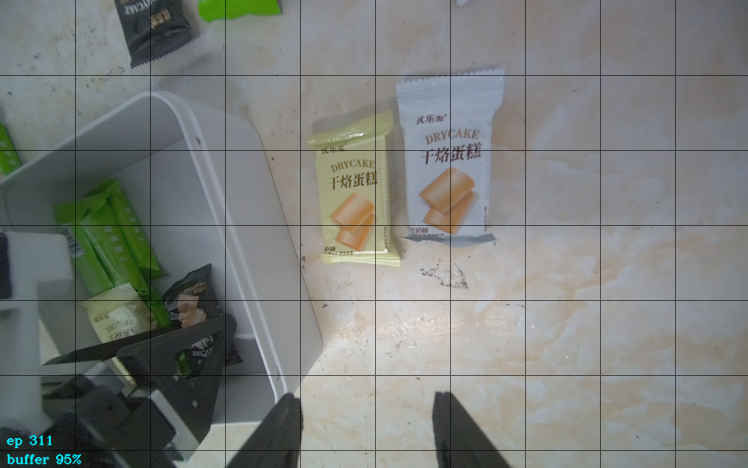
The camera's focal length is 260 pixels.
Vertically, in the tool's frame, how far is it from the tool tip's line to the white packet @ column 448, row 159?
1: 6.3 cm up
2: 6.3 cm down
1
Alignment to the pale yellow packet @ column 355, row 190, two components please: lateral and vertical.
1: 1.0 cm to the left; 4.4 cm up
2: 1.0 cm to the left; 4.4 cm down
1
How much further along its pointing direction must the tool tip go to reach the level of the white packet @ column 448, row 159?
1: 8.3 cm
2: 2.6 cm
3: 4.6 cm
1
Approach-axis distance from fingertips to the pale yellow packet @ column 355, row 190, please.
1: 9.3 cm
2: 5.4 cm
1
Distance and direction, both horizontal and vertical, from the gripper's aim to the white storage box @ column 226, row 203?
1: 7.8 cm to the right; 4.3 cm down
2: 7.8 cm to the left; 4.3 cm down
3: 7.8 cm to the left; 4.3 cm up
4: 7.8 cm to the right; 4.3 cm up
3
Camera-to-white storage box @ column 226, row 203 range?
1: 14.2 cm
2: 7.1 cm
1
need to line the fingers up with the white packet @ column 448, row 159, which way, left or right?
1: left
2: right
2
